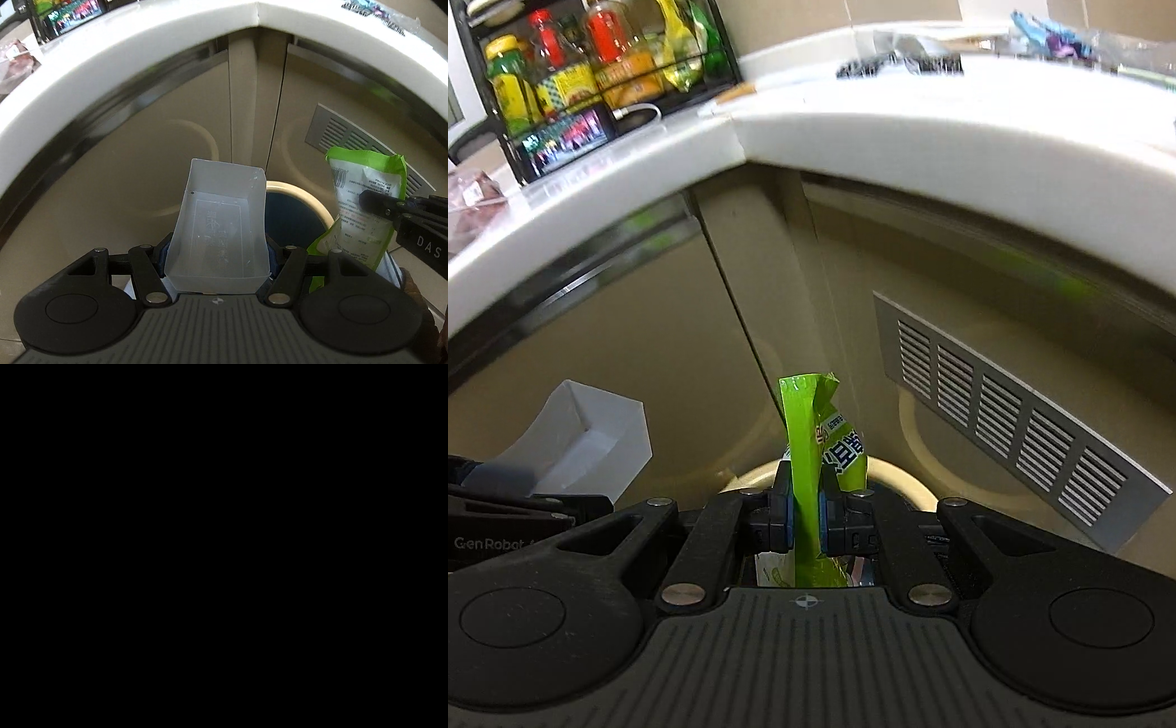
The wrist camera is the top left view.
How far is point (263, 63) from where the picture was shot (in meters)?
0.277

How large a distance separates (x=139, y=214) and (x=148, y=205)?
1.7 centimetres

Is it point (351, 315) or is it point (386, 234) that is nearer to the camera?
point (351, 315)

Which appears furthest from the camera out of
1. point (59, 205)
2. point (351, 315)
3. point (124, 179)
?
point (124, 179)

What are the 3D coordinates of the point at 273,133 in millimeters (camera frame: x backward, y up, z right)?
(-384, 102, 103)

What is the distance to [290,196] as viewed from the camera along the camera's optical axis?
0.420m

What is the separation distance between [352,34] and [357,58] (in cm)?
2.9

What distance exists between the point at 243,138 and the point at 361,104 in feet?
0.781

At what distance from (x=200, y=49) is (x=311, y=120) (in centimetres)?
20.2

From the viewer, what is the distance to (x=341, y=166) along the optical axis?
18.1 cm

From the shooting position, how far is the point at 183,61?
0.606 feet

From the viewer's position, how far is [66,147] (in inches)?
5.49

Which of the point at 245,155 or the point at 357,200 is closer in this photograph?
the point at 357,200

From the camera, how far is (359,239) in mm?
162

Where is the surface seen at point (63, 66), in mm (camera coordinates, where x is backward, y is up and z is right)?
(-108, 95, -124)

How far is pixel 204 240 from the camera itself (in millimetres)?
154

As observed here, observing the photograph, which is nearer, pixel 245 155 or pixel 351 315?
pixel 351 315

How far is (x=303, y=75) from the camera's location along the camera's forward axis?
0.815ft

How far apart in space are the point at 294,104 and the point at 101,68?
0.912ft

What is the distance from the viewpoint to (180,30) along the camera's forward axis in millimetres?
148

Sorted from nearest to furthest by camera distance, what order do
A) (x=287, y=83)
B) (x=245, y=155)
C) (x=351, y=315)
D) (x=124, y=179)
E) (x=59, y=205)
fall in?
1. (x=351, y=315)
2. (x=59, y=205)
3. (x=124, y=179)
4. (x=287, y=83)
5. (x=245, y=155)

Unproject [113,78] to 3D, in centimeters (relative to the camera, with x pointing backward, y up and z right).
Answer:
(-13.3, 8.6, -8.4)

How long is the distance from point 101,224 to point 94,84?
6.44 inches
